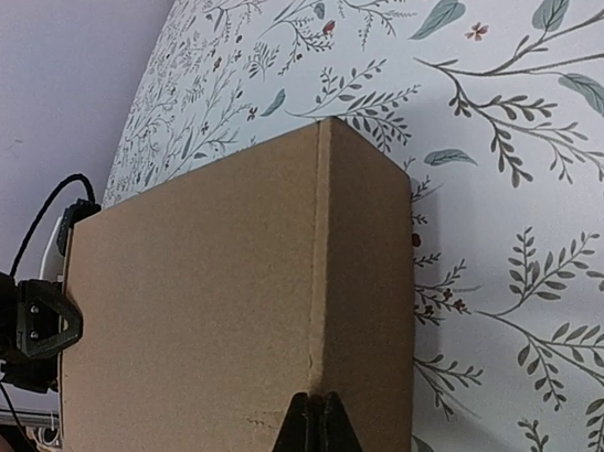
Is the robot's tool lined up with the cardboard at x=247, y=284, allowing 1.3 centimetres of error? Answer yes or no. -> no
Along the gripper's forward direction, how far do the fingertips have left to the cardboard? (in cm) Number only. -> 3.9
